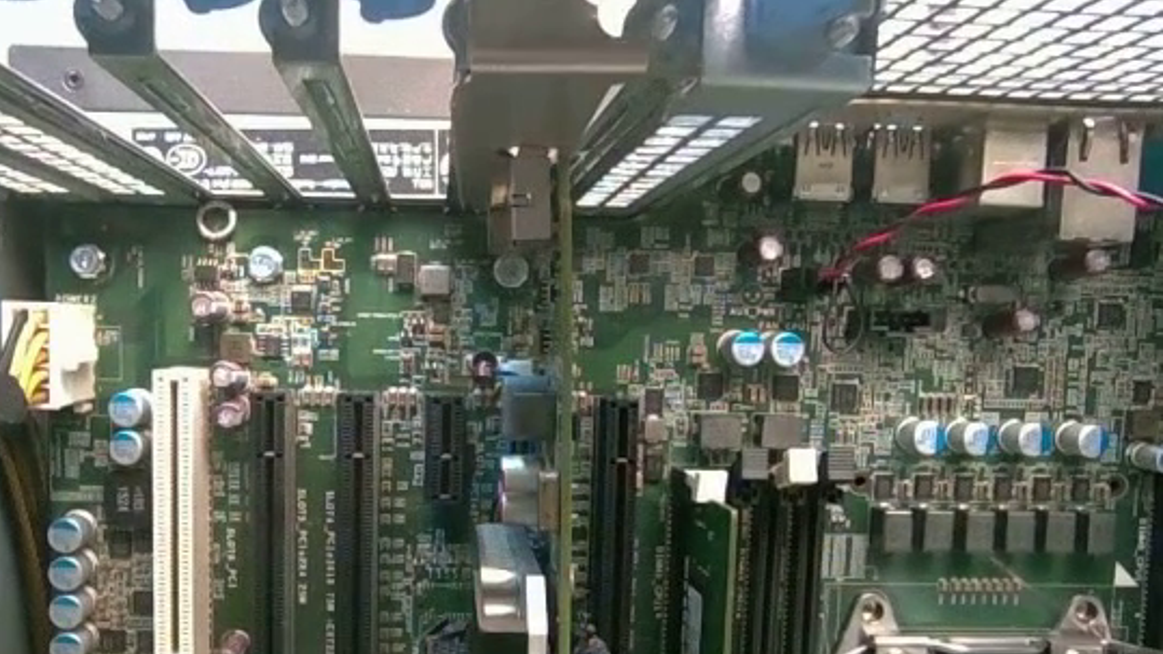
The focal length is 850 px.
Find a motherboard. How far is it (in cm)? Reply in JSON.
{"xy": [320, 301], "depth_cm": 20.3}
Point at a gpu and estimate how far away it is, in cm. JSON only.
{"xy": [512, 650], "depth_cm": 13.2}
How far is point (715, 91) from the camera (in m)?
0.10
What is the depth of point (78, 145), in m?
0.14
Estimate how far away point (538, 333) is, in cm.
20.5
